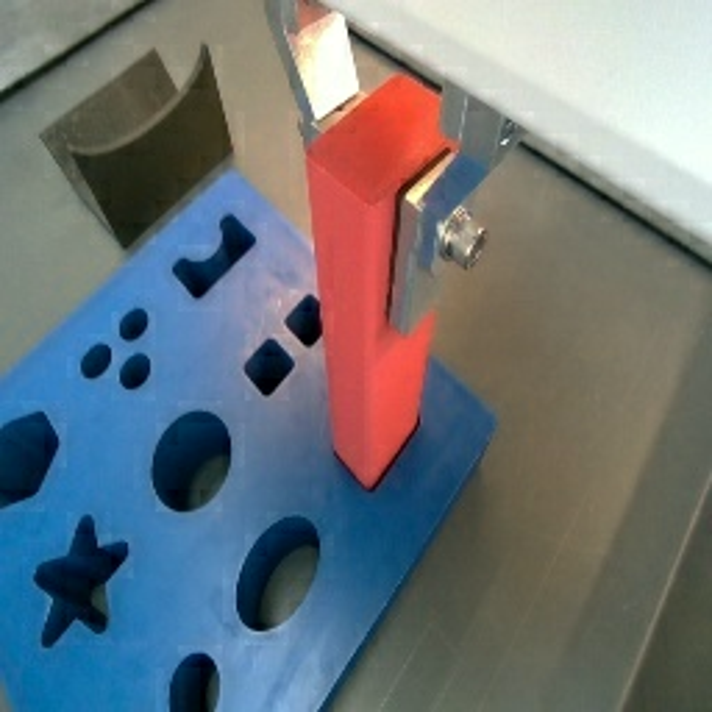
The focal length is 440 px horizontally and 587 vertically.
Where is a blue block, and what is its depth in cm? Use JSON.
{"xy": [204, 351], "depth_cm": 25.4}
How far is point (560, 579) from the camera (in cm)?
24.3
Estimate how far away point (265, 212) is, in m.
0.295
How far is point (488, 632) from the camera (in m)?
0.235
